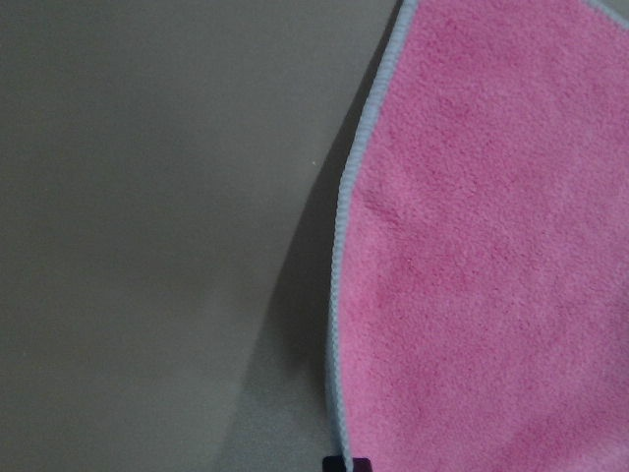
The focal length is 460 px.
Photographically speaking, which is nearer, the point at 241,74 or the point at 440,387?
the point at 241,74

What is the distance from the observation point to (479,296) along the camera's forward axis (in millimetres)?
202

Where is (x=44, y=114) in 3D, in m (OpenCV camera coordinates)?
(-0.094, -0.043, 0.159)

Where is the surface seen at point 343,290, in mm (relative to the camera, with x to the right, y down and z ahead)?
(12, 22, 187)

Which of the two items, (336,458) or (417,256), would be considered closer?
(336,458)

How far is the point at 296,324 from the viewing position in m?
0.186

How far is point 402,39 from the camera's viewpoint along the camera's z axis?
187 millimetres

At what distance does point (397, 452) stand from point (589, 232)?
136mm

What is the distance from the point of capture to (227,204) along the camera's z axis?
17.6 cm

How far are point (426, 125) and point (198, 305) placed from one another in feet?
0.389

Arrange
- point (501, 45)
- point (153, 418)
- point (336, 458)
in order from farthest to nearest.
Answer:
point (501, 45)
point (153, 418)
point (336, 458)

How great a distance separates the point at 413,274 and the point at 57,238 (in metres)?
0.139

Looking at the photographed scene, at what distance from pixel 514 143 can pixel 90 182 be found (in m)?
0.175

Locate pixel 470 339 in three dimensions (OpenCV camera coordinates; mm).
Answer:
(69, 45, 203)

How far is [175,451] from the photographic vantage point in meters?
0.180

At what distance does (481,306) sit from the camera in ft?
0.665

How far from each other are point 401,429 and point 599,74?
0.186 m

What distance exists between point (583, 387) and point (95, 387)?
8.71 inches

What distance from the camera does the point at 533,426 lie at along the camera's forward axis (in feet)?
0.706

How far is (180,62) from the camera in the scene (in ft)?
0.551

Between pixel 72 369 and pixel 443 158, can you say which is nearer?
pixel 72 369

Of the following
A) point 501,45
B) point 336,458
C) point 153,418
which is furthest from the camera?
point 501,45

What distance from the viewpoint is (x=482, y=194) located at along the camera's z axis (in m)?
0.201
